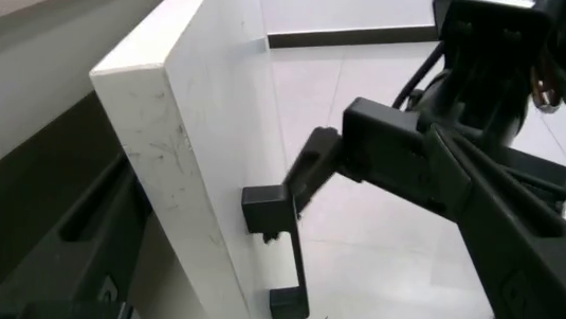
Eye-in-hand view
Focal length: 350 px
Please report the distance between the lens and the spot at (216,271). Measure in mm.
108 mm
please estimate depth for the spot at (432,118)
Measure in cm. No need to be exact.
19 cm
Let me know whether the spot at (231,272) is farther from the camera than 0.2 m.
Nope
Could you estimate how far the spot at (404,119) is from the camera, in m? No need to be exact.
0.19 m
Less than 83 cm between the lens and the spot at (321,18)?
Nope
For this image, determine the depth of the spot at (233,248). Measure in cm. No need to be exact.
11 cm
